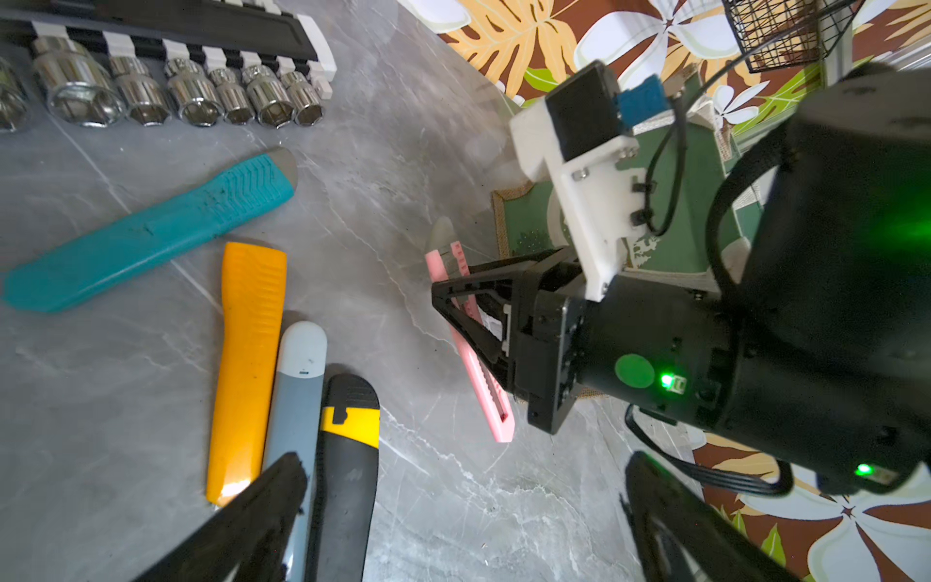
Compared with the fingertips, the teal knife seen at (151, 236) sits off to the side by 16.9 centimeters left.
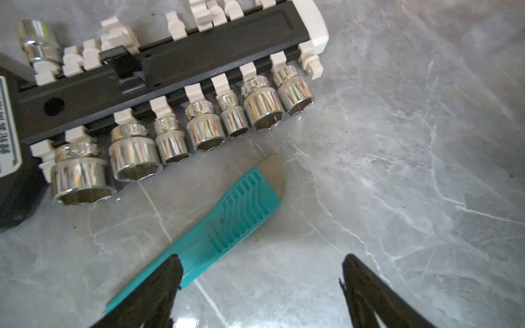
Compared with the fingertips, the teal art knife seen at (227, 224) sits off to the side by 2.4 centimeters left.
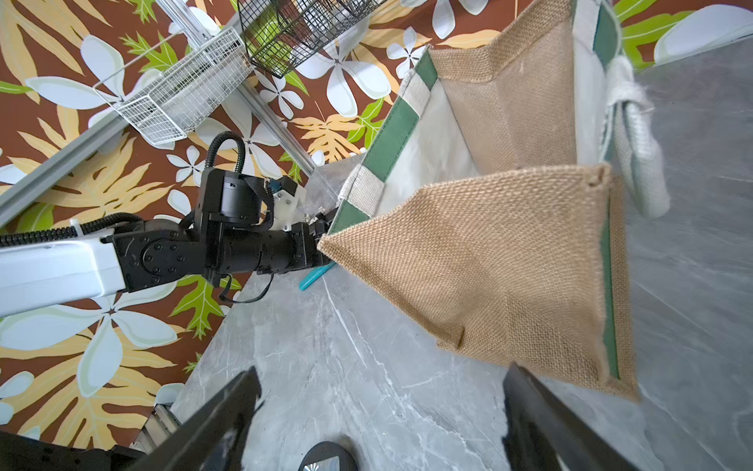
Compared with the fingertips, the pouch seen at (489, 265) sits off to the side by 9.4 centimeters right.
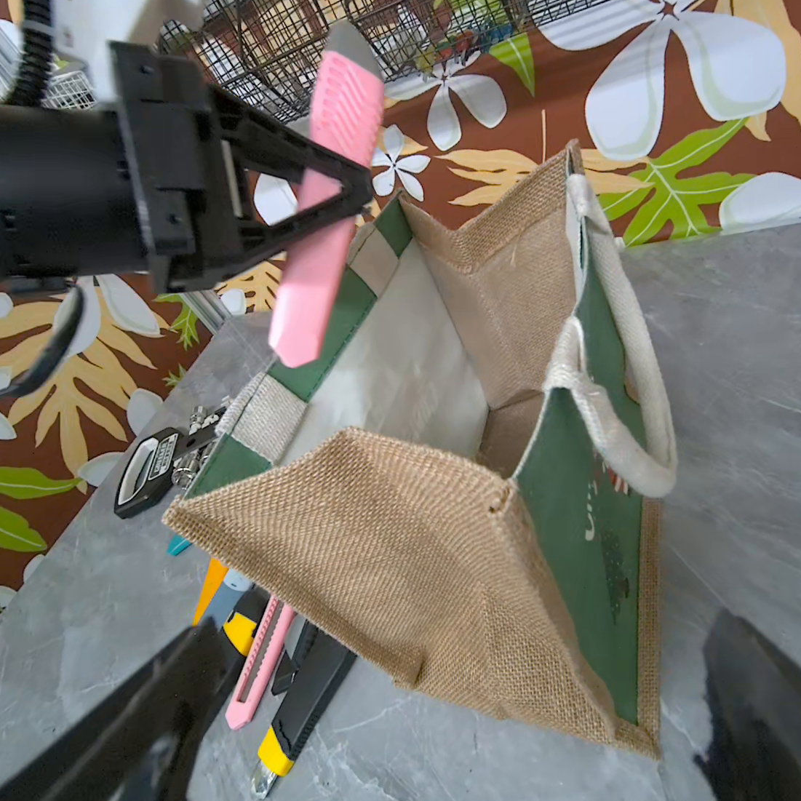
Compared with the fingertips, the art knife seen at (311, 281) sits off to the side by 6.8 centimeters left.
